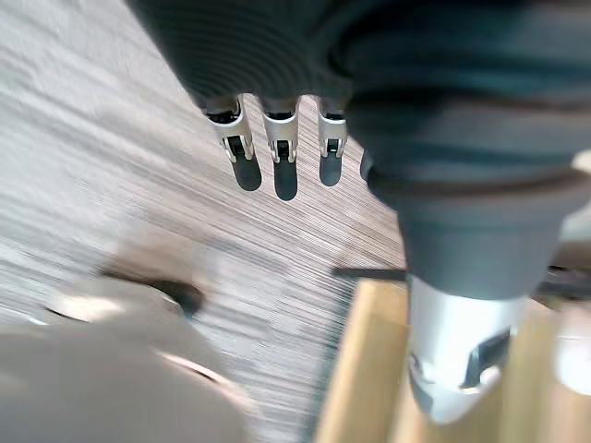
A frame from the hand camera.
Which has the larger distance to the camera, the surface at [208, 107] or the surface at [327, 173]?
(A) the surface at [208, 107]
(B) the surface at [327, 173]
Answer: B
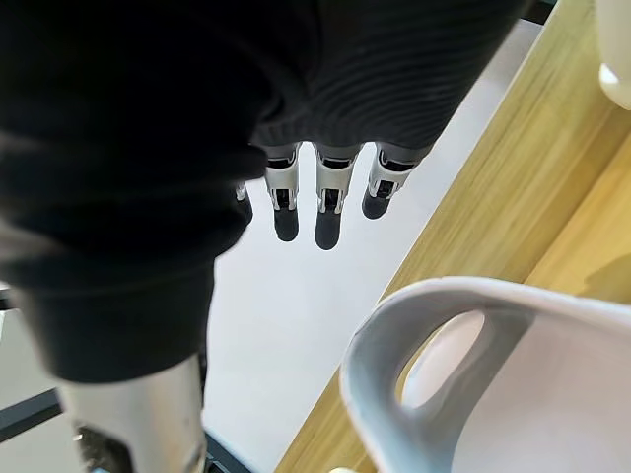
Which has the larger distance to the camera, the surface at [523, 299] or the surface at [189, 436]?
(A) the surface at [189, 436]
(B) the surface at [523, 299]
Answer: B
